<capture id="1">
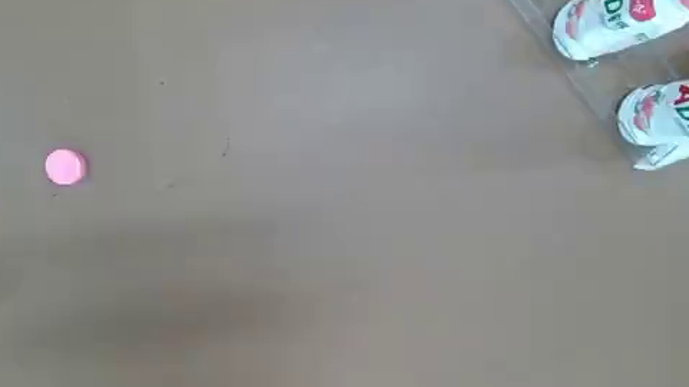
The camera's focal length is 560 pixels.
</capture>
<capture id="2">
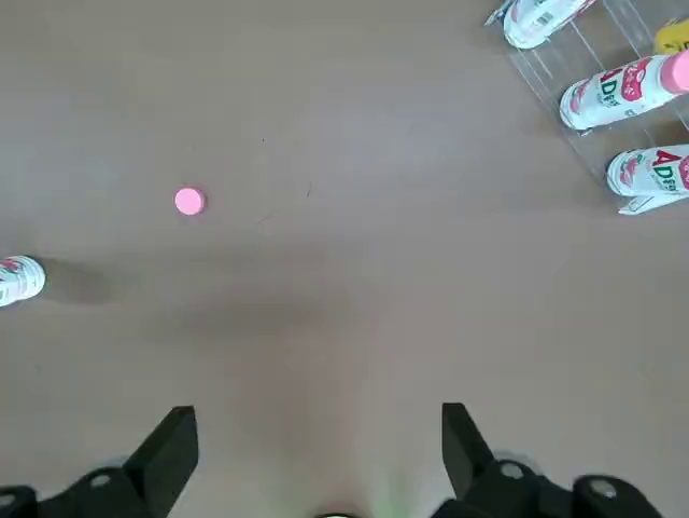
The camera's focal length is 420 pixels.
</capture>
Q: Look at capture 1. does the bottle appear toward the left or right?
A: right
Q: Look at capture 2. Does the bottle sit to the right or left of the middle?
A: left
